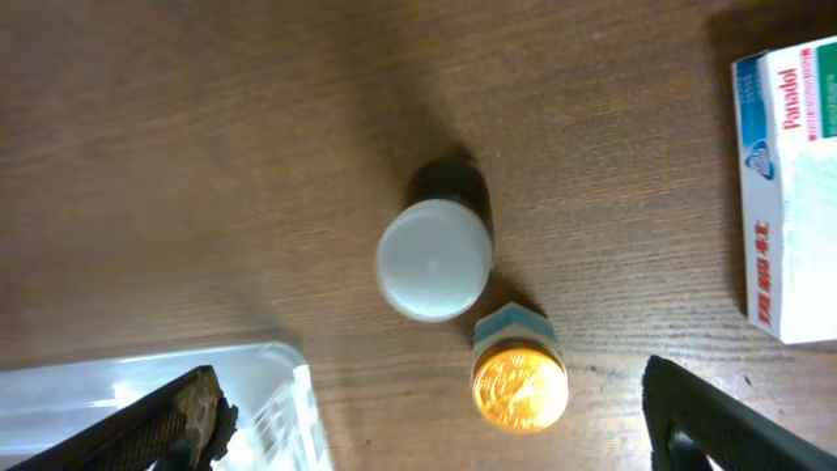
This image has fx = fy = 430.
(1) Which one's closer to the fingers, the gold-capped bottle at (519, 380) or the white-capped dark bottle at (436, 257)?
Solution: That's the white-capped dark bottle.
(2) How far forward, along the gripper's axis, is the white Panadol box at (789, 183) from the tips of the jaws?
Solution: Close to 9.1cm.
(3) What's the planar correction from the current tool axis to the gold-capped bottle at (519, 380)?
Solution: Shift 4.4cm right and 5.8cm down.
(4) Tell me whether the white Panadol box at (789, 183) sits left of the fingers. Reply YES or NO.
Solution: NO.
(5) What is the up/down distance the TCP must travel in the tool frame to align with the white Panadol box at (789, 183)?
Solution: 1.9cm up in the wrist view.
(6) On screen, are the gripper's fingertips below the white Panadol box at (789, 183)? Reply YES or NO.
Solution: YES.
